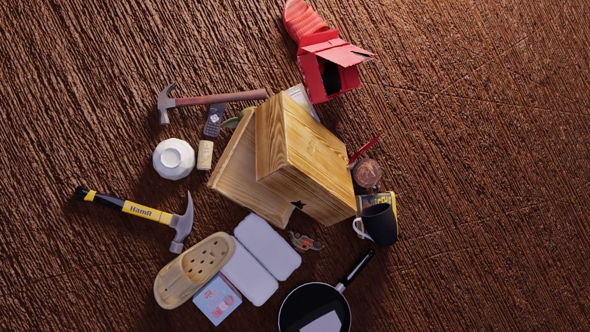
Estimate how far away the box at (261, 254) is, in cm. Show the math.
Edge pixels: (235, 227), (286, 279)
Physical size ≈ 20.3 cm
Apparent size = √((286 - 235)² + (279 - 227)²) = 73 px
Focal length ≈ 420 px
Distance = focal length × physical size / apparent size = 420 × 20.3 / 73 = 116.8 cm
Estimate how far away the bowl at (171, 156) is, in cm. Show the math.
Edge pixels: (152, 159), (195, 159)
Physical size ≈ 11.7 cm
Apparent size = 195 - 152 = 43 px
Distance = focal length × physical size / apparent size = 420 × 11.7 / 43 = 114.3 cm
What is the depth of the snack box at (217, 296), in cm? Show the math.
Edge pixels: (203, 313), (232, 285)
Physical size ≈ 10.9 cm
Apparent size = √((232 - 203)² + (313 - 285)²) = 40 px
Distance = focal length × physical size / apparent size = 420 × 10.9 / 40 = 114.5 cm
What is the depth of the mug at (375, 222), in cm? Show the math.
Edge pixels: (352, 225), (397, 225)
Physical size ≈ 12.0 cm
Apparent size = 397 - 352 = 45 px
Distance = focal length × physical size / apparent size = 420 × 12.0 / 45 = 112.0 cm
